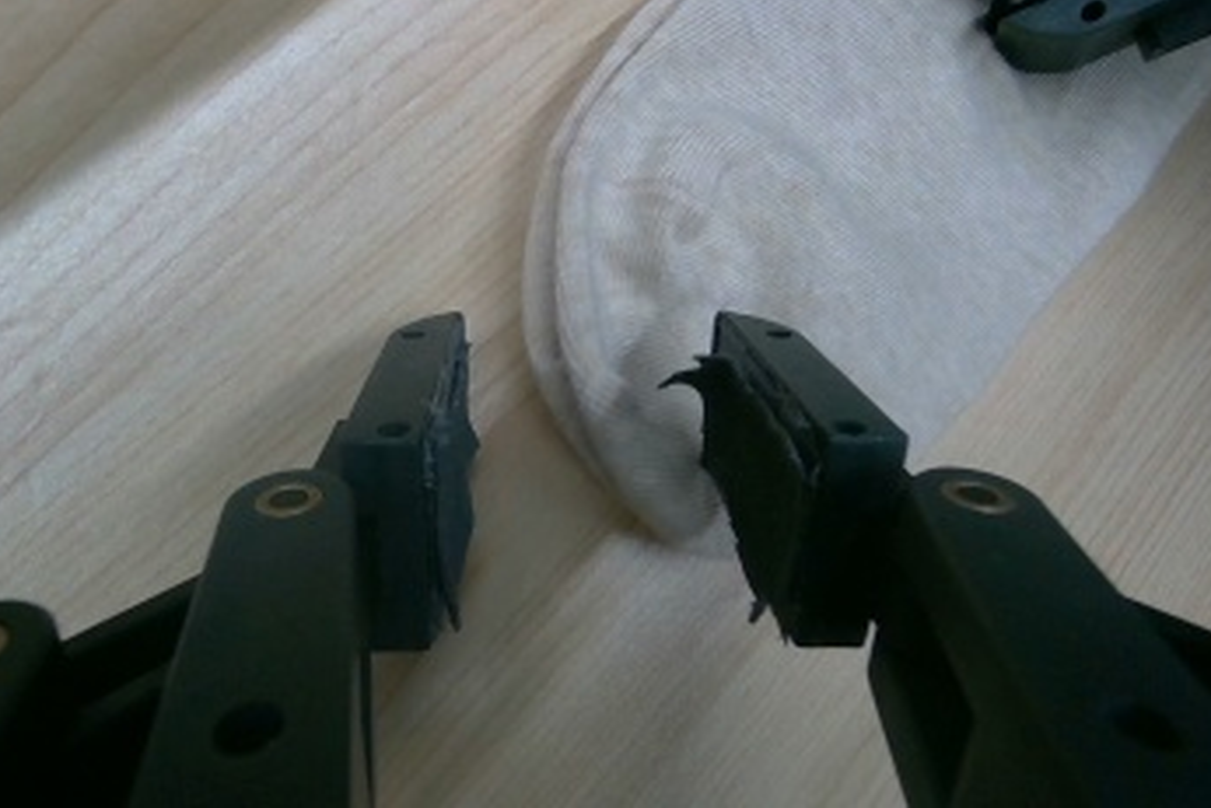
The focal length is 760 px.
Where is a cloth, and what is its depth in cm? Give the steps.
Location: (817, 169)
Edge pixels: (627, 27), (1013, 339)
Apparent size = √((1013 − 627)² + (339 − 27)²) = 496 px
Physical size ≈ 8.9 cm
Depth = focal length × physical size / apparent size = 760 × 8.9 / 496 = 13.6 cm
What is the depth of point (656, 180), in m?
0.118
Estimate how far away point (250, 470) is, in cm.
10.2
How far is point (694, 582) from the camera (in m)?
0.117
